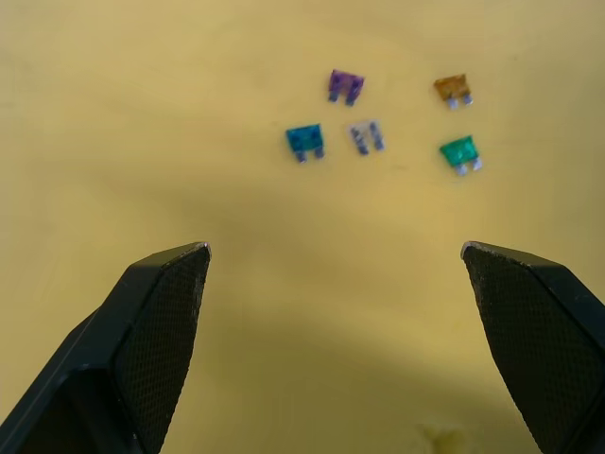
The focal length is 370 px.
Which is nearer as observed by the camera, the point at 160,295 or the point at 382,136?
the point at 160,295

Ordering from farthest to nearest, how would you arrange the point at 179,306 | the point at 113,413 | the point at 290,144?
1. the point at 290,144
2. the point at 179,306
3. the point at 113,413

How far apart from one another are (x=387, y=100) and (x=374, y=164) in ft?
0.142

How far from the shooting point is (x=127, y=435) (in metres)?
0.062

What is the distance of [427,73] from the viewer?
223mm

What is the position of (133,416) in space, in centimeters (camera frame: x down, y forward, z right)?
(3.1, 6.1, -2.8)

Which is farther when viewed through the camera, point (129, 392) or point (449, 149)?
point (449, 149)

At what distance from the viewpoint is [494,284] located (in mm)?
87

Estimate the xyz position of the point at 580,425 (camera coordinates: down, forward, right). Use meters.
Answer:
(0.033, 0.061, 0.046)

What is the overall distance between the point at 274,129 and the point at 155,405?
0.164m

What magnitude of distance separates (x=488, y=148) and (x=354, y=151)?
7.6 centimetres

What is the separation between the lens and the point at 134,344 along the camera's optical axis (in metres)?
0.061

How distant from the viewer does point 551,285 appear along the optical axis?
69 millimetres

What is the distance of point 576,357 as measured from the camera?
0.200ft

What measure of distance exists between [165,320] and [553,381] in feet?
0.239

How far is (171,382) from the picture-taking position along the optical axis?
0.075 metres

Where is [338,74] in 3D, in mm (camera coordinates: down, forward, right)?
(-86, 211, 20)

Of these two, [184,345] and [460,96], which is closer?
[184,345]

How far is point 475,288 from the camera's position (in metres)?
0.098

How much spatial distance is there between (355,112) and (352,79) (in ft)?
0.059

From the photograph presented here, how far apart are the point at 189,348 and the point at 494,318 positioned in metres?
0.072

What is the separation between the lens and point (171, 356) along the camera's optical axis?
0.245ft

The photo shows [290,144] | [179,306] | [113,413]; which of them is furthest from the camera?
[290,144]
